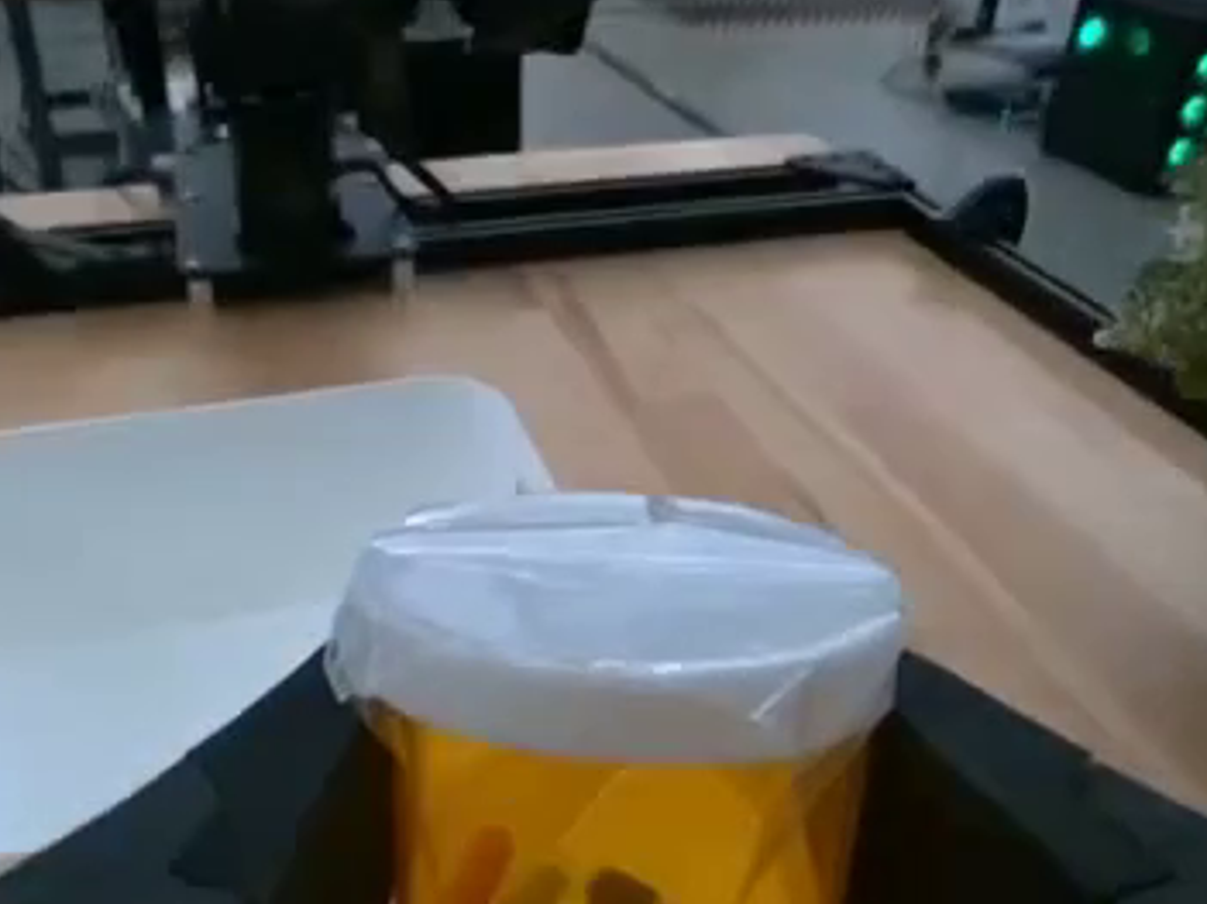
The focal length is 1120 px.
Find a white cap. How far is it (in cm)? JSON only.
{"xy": [579, 623], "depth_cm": 8.2}
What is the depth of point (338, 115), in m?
0.584
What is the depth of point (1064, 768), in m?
0.075
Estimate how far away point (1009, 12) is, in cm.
381.1
